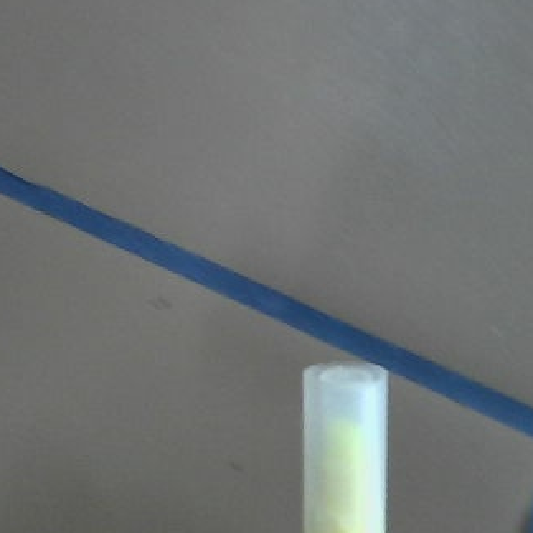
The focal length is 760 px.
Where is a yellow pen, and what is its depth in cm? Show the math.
Pixel: (345, 393)
Opposite edges: (304, 508), (385, 508)
Size in the image = 385 - 304 = 81 px
Physical size ≈ 1.5 cm
Depth = focal length * physical size / size in the image = 760 * 1.5 / 81 = 14.1 cm
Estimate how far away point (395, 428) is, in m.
0.29
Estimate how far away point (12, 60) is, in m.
0.32
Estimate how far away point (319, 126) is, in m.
0.31
